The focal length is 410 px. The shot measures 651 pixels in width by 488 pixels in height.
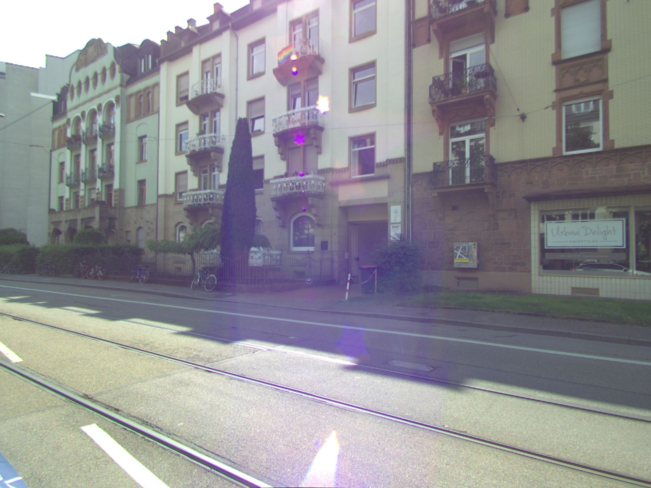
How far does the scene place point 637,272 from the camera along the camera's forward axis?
14211 mm

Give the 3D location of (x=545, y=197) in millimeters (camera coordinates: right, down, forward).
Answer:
(7806, -1613, 14963)

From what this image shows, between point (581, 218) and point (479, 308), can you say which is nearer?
point (479, 308)

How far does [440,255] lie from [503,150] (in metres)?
4.77

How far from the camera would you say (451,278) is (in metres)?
17.5

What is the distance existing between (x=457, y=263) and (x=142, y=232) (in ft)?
80.9

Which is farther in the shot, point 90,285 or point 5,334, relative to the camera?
point 90,285

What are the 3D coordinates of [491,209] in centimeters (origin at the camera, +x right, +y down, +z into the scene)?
(661, -136, 1666)

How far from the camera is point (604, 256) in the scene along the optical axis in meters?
14.6

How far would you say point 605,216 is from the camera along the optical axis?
17530mm

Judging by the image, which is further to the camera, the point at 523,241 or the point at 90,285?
the point at 90,285

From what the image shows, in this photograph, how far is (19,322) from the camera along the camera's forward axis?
28.9 feet

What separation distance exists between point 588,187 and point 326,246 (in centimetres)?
1118

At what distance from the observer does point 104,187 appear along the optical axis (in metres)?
34.0

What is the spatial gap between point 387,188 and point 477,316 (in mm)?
9477

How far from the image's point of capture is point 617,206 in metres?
14.9

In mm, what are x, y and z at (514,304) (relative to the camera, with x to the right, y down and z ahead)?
(5196, 1626, 11551)

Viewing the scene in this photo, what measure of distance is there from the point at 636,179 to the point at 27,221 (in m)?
54.2

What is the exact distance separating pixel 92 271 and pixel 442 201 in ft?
64.1

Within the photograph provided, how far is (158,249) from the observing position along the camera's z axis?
71.8 ft

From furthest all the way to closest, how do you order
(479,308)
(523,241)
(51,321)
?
(523,241)
(479,308)
(51,321)

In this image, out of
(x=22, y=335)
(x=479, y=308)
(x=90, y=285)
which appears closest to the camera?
(x=22, y=335)

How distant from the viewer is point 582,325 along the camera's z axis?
967 cm
